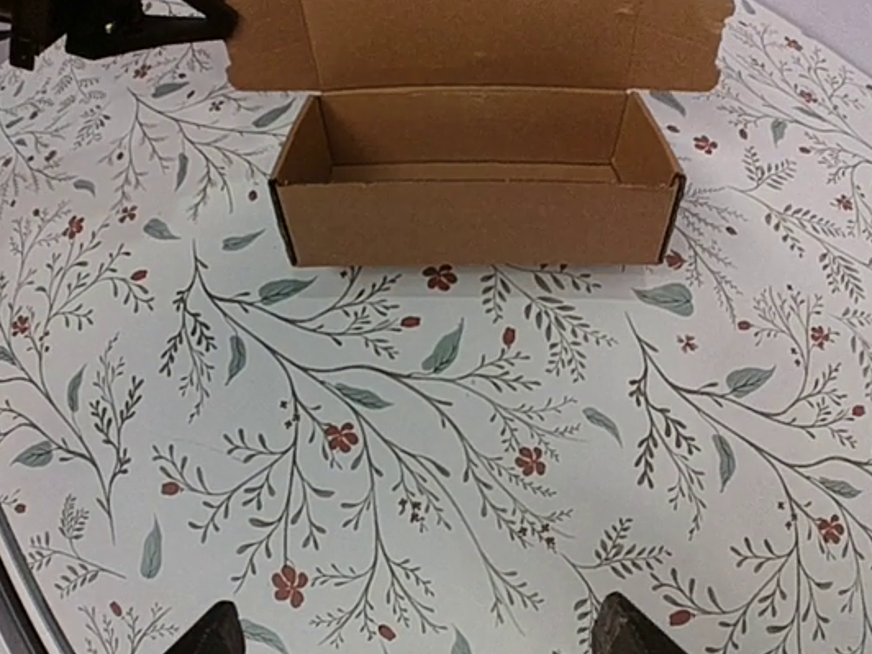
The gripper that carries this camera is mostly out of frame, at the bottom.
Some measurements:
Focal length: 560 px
(1) How much further along its pointing direction must the tool tip go to reach the level of the cardboard box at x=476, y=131 in cm? Roughly is fine.
Solution: About 25 cm.
(2) Going by the picture from the wrist, should the gripper shift up or shift down to point at the cardboard box?
Solution: Up.
(3) Which way is the cardboard box from the gripper, left or right?
Solution: Right.
